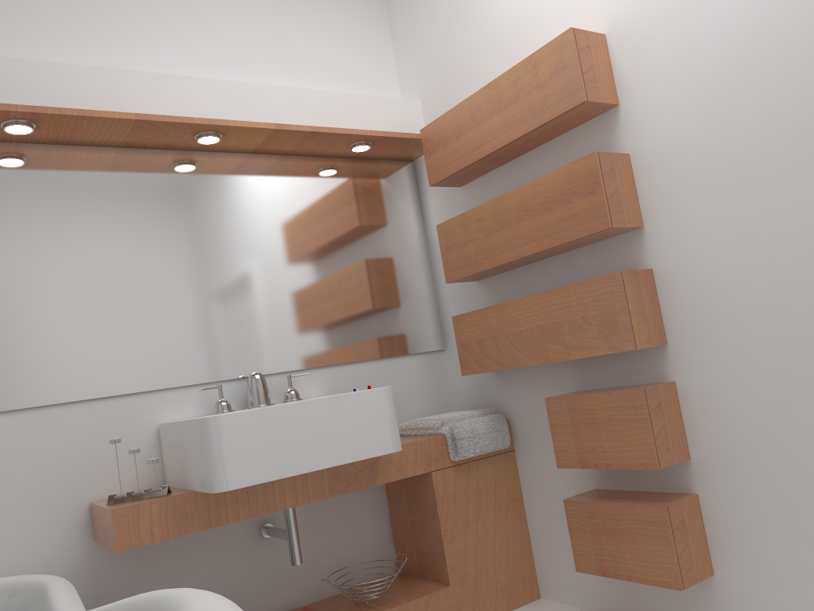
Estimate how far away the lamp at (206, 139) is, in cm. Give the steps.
Edge pixels: (195, 139), (221, 136)
Real span ≈ 9.8 cm
Span in the image = √((221 - 195)² + (139 - 136)²) = 26 px
Focal length ≈ 700 px
Distance from the camera = focal length · real span / span in the image = 700 · 9.8 / 26 = 263.8 cm
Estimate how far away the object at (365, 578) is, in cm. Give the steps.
Edge pixels: (323, 581), (406, 561)
Real span ≈ 30.9 cm
Span in the image = √((406 - 323)² + (581 - 561)²) = 85 px
Distance from the camera = focal length · real span / span in the image = 700 · 30.9 / 85 = 254.5 cm
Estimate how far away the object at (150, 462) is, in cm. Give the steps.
Edge pixels: (119, 438), (119, 502)
Real span ≈ 20.0 cm
Span in the image = 502 - 438 = 64 px
Distance from the camera = focal length · real span / span in the image = 700 · 20.0 / 64 = 218.8 cm
